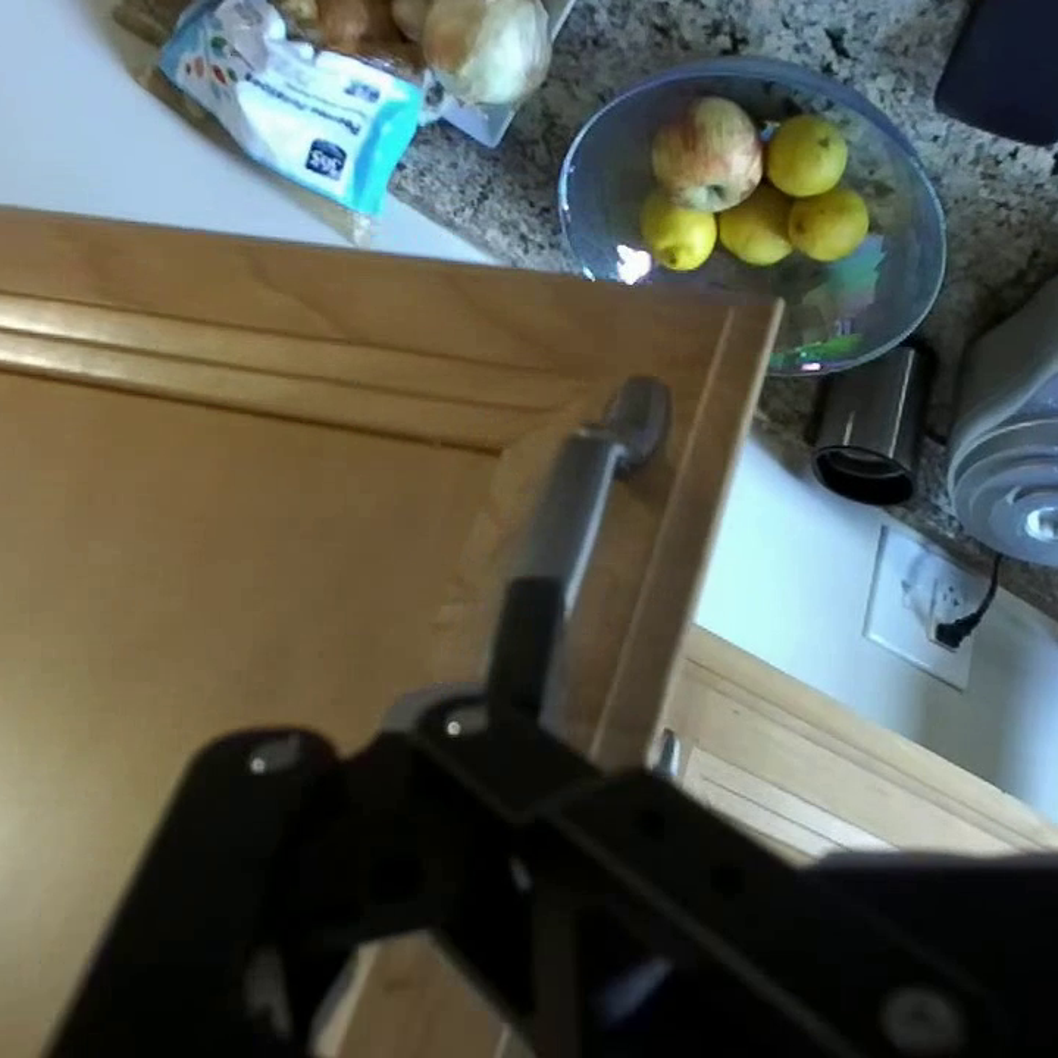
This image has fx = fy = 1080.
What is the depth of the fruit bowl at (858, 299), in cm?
81.6
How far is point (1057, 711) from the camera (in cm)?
112.5
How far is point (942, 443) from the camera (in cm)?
102.6
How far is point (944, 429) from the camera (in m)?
1.021
